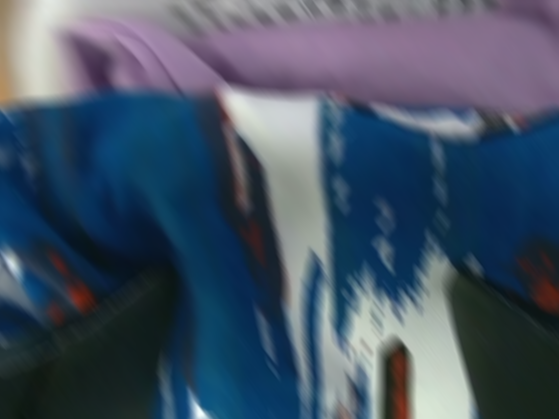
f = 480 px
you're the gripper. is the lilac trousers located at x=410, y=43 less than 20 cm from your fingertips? yes
